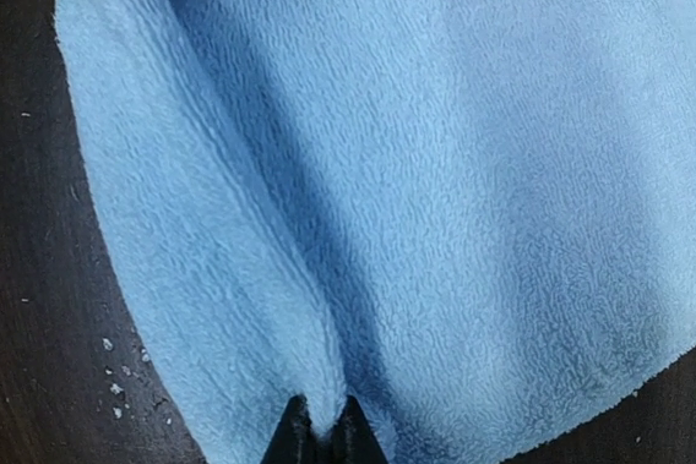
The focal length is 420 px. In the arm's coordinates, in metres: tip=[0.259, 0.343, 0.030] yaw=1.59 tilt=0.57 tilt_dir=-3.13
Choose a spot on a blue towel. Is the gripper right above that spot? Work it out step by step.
Blue towel: pixel (391, 145)
Spot straight below the gripper: (323, 413)
Offset right in the picture ≈ 0.018 m
Offset up in the picture ≈ 0.068 m
Picture right, in the arm's axes = (cos(yaw), sin(yaw)) = (cos(1.59), sin(1.59)) = (-0.019, 1.000)
Picture up, in the arm's axes = (-sin(yaw), cos(yaw)) = (-1.000, -0.019)
Move = offset right × picture right + offset up × picture up = 0.018 × (-0.019, 1.000) + 0.068 × (-1.000, -0.019) = (-0.068, 0.017) m
Goal = tip + move = (0.259, 0.343) + (-0.068, 0.017) = (0.191, 0.360) m
Distance to move = √((-0.068)² + 0.017²) = 0.070 m
Lined up (within 0.02 m)? 0.070 ≥ 0.02, so no
